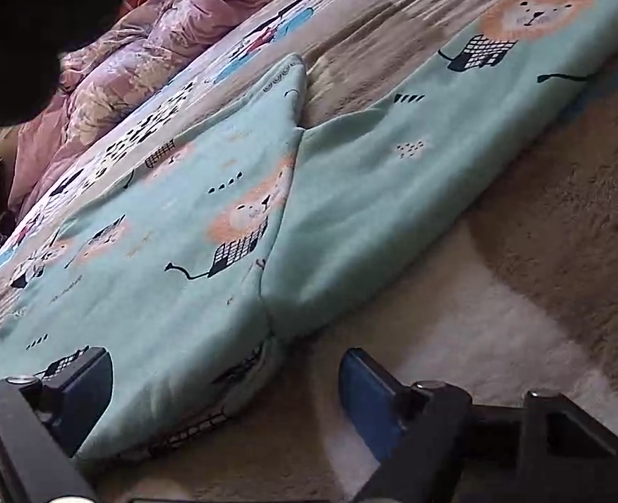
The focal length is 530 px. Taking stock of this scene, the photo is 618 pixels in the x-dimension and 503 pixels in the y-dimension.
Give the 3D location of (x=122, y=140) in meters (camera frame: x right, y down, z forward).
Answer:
(-0.373, -0.225, 0.999)

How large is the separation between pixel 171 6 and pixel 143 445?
1.596 m

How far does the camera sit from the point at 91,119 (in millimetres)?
1423

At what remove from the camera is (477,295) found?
138 millimetres

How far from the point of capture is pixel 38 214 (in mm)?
1028

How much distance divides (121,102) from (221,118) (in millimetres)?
1079

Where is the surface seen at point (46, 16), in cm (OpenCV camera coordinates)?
(-4.1, -3.8, 7.1)

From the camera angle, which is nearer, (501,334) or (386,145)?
(501,334)

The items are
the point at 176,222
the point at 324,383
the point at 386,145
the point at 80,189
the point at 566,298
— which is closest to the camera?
the point at 566,298

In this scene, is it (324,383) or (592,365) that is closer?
(592,365)

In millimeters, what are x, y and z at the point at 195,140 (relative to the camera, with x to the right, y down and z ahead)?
(-104, -102, 472)

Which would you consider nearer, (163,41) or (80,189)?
(80,189)

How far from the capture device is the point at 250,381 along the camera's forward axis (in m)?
0.162

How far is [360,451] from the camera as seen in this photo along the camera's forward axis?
125 mm

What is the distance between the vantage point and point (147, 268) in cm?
28.0

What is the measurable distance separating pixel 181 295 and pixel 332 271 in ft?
0.301

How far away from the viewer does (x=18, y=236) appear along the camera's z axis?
989 mm

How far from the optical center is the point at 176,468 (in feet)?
0.522

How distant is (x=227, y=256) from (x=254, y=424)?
95 millimetres

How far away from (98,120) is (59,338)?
128.6cm

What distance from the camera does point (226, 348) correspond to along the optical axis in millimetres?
164

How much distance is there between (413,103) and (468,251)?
106mm

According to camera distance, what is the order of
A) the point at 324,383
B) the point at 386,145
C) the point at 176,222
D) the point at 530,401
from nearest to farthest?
1. the point at 530,401
2. the point at 324,383
3. the point at 386,145
4. the point at 176,222
